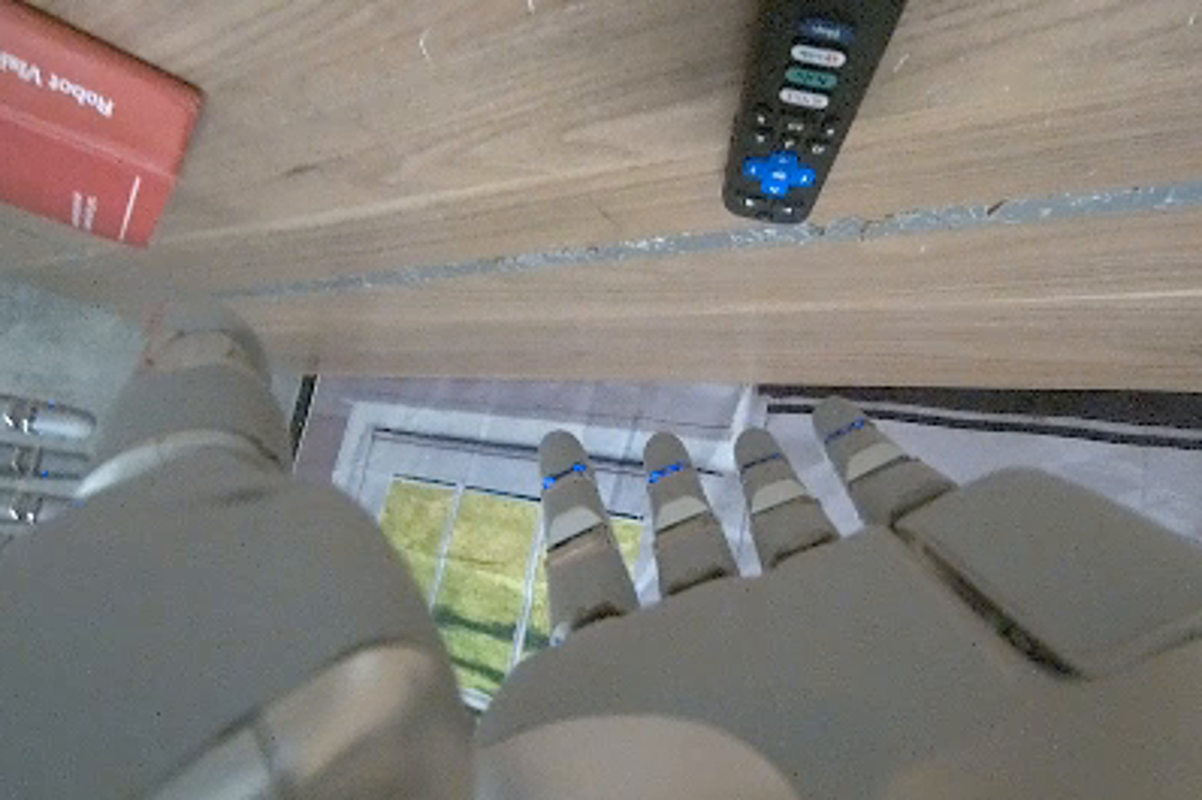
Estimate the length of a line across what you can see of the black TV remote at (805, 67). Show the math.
Real span ≈ 3.9 cm
Opposite edges: (753, 46), (866, 91)
Span in the image = √((866 − 753)² + (91 − 46)²) = 122 px
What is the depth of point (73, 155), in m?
0.32
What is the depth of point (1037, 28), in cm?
21.0
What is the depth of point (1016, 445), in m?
0.52
